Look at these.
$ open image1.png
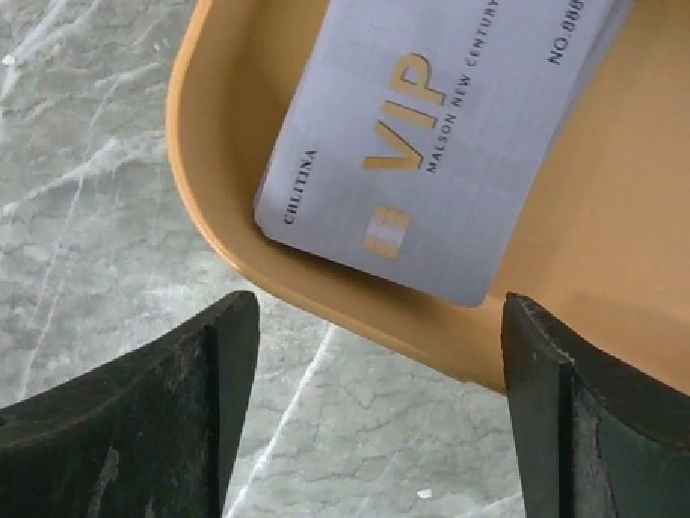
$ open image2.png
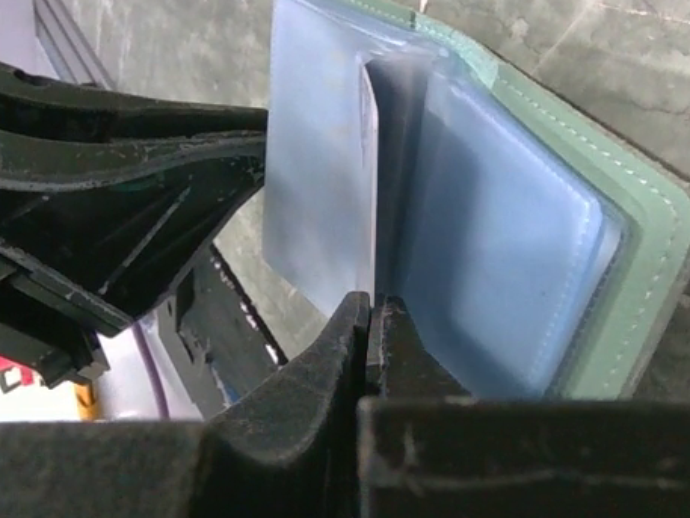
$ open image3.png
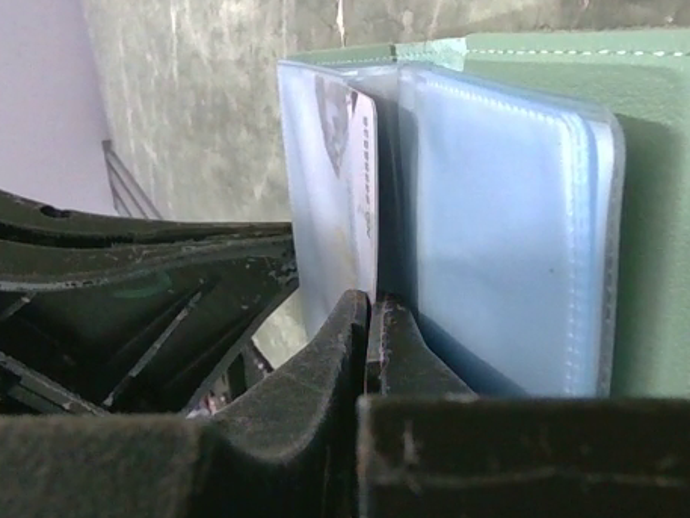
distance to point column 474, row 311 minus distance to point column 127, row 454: 81 millimeters.
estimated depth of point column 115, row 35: 481 millimeters.
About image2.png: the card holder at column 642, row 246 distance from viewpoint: 116 millimeters.
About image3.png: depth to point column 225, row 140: 298 millimeters.
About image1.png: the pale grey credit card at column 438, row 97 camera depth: 137 millimeters.
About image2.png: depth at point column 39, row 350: 199 millimeters.
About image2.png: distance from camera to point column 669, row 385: 122 millimeters.
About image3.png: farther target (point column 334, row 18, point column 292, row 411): Point column 334, row 18.
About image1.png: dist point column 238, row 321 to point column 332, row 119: 47 millimeters.
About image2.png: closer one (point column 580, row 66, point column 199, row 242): Point column 580, row 66.
